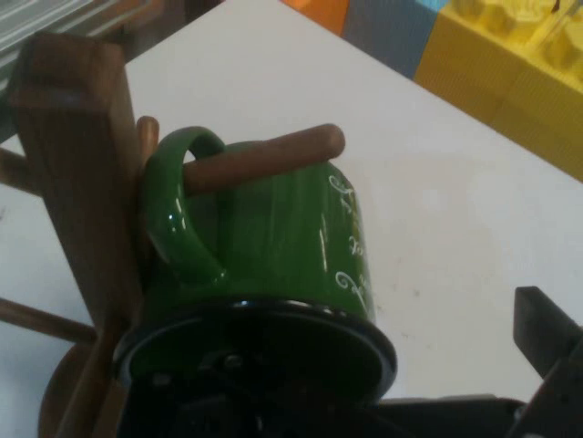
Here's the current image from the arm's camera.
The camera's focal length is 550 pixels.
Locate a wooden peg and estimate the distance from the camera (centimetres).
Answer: column 264, row 160, 14.8 centimeters
